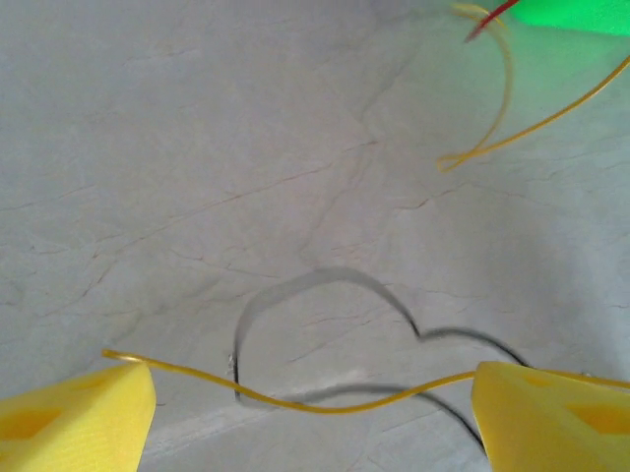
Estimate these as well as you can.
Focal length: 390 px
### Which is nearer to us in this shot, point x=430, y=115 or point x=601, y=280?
Point x=430, y=115, it seems.

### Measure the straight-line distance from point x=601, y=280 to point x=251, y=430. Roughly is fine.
The distance is about 13 inches.

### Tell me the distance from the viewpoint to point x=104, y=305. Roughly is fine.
Depth: 7 inches.

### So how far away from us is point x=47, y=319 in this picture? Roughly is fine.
I'd say 7 inches.

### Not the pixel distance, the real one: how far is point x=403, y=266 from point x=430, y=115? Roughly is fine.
My estimate is 4 inches.

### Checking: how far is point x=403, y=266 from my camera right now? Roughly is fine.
I'd estimate 10 inches.

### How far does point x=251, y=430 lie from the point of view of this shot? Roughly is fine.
About 8 inches from the camera.

